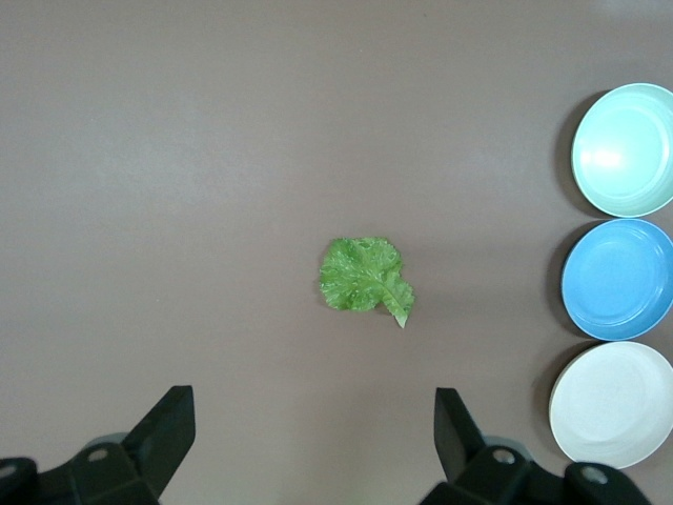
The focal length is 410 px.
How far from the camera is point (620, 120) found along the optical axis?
61.9 cm

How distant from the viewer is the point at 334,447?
67.2cm

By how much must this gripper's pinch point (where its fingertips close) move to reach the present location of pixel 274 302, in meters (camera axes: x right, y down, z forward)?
(-0.090, 0.008, 0.466)

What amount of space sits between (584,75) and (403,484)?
2.364ft

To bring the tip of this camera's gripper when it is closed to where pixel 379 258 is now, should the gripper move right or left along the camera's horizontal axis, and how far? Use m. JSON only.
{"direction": "right", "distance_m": 0.070}

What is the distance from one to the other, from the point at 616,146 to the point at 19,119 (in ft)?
2.882

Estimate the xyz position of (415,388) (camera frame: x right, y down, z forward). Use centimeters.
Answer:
(12.5, 21.6, 66.8)

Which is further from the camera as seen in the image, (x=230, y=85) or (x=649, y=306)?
(x=649, y=306)

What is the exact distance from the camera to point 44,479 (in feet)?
0.347

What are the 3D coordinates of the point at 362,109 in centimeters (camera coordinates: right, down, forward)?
(3.3, -21.6, 59.9)

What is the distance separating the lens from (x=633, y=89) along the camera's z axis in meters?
0.601

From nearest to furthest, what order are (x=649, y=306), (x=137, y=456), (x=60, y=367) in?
1. (x=137, y=456)
2. (x=60, y=367)
3. (x=649, y=306)

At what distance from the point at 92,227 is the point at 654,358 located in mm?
916

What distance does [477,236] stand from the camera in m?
0.640

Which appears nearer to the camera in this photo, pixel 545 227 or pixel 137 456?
pixel 137 456

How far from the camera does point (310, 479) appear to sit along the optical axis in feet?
2.219

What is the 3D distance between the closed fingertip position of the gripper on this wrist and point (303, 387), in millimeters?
513

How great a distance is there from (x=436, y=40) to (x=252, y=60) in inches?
10.60

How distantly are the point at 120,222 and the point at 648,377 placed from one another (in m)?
0.887

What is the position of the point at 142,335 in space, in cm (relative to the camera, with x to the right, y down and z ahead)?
(-30.2, 11.9, 62.0)

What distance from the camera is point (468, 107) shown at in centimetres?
61.1

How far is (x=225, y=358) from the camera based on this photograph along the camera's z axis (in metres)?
0.636

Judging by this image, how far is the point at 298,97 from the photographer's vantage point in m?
0.589

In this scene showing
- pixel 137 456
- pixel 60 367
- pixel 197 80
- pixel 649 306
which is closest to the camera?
pixel 137 456

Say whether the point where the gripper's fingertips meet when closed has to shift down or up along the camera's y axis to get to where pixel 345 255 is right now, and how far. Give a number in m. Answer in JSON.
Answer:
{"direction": "up", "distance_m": 0.065}

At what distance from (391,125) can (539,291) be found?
0.359 meters
